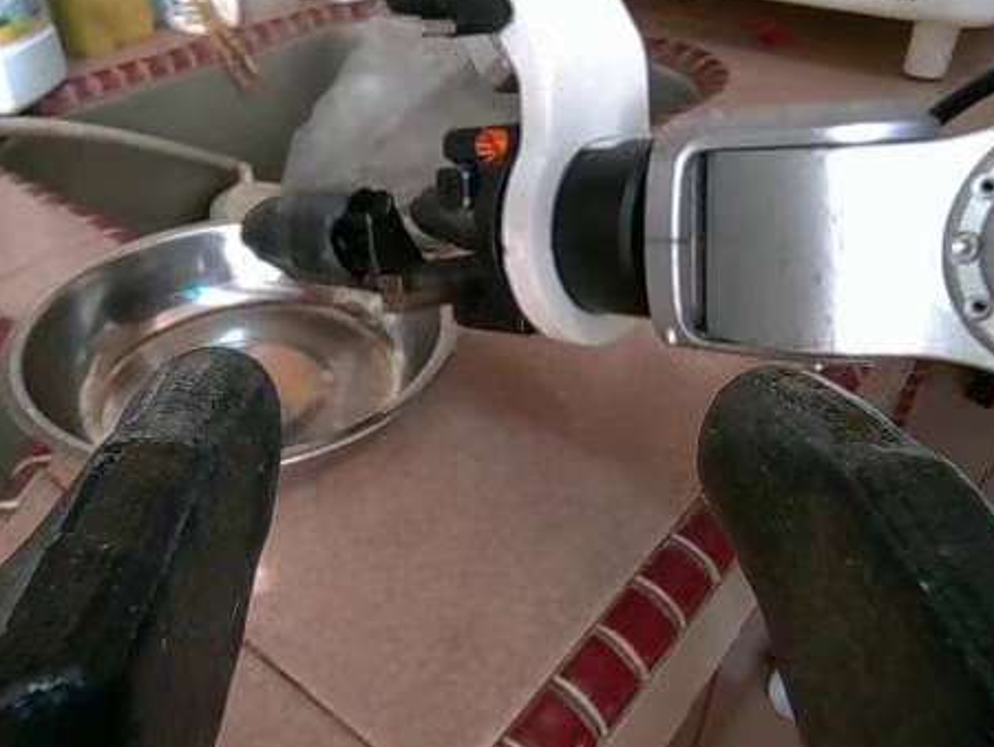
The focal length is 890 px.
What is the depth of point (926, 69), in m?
0.55
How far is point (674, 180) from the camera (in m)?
0.20
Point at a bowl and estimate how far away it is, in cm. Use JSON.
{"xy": [345, 361], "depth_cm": 31.6}
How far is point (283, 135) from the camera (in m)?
0.72
